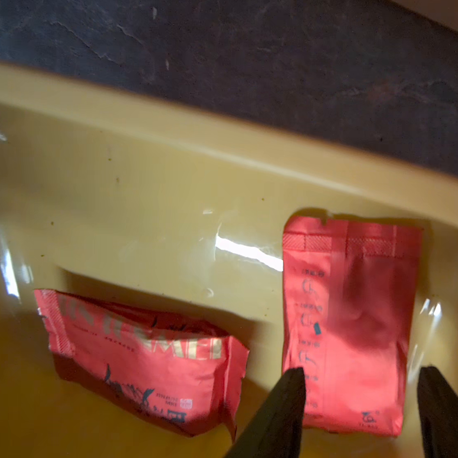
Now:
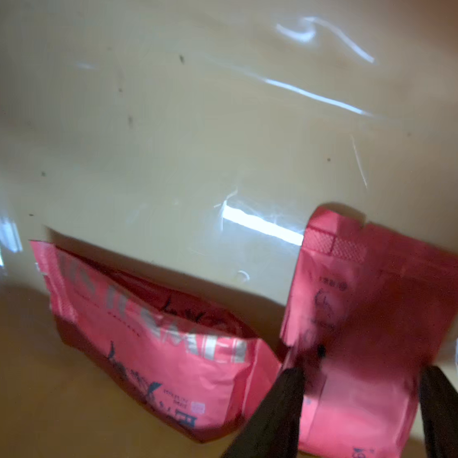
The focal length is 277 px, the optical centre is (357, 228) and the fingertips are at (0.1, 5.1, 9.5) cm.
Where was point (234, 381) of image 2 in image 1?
[214, 374]
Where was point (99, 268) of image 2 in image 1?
[95, 302]
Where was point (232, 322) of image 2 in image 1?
[208, 328]
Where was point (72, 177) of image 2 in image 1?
[70, 225]
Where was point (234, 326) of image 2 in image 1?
[210, 330]
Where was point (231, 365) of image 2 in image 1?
[211, 361]
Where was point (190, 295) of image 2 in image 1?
[172, 313]
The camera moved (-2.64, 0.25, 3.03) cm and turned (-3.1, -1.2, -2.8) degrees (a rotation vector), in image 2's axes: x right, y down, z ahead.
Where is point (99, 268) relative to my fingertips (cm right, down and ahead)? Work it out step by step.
Match in image 1: (95, 302)
Lens distortion: small
Corrected for the turn = (95, 302) rotated by (3.1, 1.2, 2.8) degrees = (106, 273)
Shift in x = 106 - 99 = 7 px, too small to triangulate
Depth ~ 10.9 cm
Right of the camera = (x - centre x) * depth / focal length = (99 - 357) * 10.9 / 277 = -10.2 cm
Down from the camera = (y - centre y) * depth / focal length = (268 - 228) * 10.9 / 277 = 1.6 cm
Offset = (right, down, depth) - fingertips = (-10.2, 1.6, 10.9) - (0.1, 5.1, 9.5) = (-10.3, -3.5, 1.4) cm
Between the fingers? no
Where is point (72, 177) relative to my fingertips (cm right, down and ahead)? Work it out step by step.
Match in image 1: (70, 225)
Lens distortion: small, but non-square pixels can throw off triangulation
Depth ~ 10.0 cm
Right of the camera = (x - centre x) * depth / focal length = (72 - 357) * 10.0 / 277 = -10.3 cm
Down from the camera = (y - centre y) * depth / focal length = (177 - 228) * 10.0 / 277 = -1.8 cm
Offset = (right, down, depth) - fingertips = (-10.3, -1.8, 10.0) - (0.1, 5.1, 9.5) = (-10.4, -6.9, 0.5) cm
Between the fingers? no
